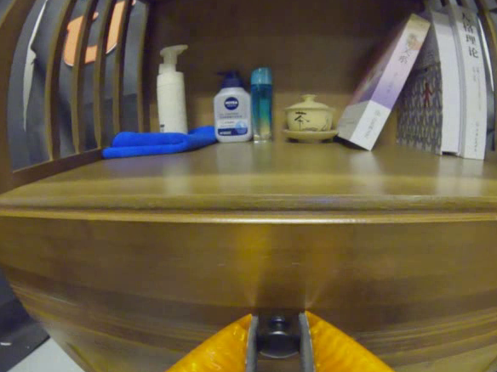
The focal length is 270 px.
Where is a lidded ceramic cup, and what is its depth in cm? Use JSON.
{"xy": [310, 115], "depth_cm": 37.1}
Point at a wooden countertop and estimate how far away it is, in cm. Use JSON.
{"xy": [288, 177], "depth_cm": 17.5}
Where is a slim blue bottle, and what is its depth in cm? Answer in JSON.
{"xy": [261, 103], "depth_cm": 41.4}
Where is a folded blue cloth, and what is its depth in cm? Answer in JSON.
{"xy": [157, 143], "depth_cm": 32.7}
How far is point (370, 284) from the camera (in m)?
0.135
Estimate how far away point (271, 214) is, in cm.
13.0
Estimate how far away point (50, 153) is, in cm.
22.5
